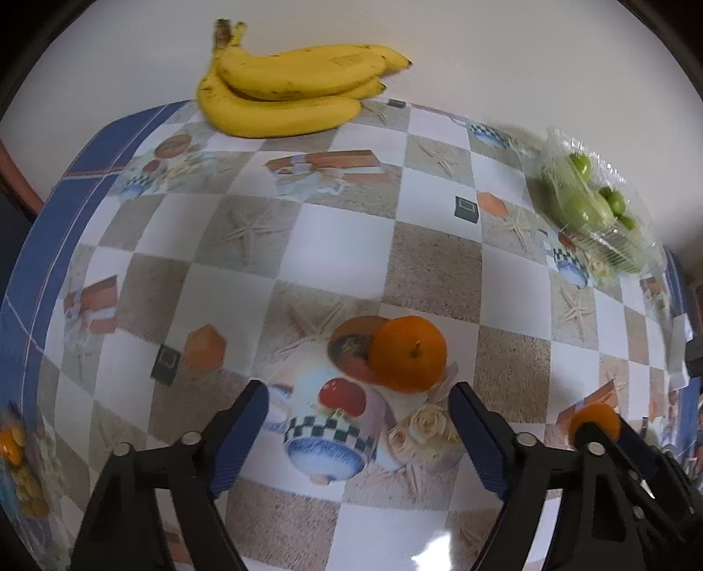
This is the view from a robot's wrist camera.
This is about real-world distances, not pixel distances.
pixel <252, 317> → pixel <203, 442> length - 0.10 metres
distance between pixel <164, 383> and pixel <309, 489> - 0.11 metres
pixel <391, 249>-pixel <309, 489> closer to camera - pixel <309, 489>
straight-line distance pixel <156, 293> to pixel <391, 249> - 0.17 metres
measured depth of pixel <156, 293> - 0.16 metres
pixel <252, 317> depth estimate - 0.16 metres
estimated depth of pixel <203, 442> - 0.07 metres
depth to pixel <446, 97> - 0.23 metres
